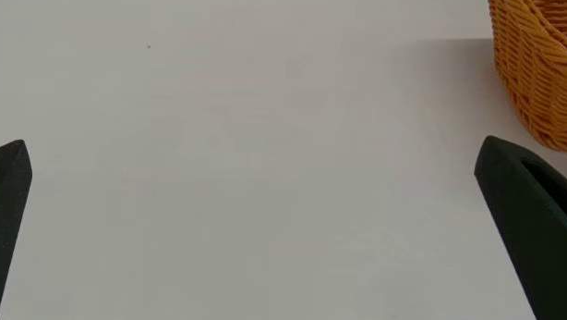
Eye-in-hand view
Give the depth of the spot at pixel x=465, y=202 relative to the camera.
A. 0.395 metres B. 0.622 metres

A

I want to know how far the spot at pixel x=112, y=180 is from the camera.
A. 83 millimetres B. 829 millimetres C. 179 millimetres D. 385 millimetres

D

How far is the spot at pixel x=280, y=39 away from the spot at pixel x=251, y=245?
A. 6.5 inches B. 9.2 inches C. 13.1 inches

B

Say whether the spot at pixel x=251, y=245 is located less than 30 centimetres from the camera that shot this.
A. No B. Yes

A

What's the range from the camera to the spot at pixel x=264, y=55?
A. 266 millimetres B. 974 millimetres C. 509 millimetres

C

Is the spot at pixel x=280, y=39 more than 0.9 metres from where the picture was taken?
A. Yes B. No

B

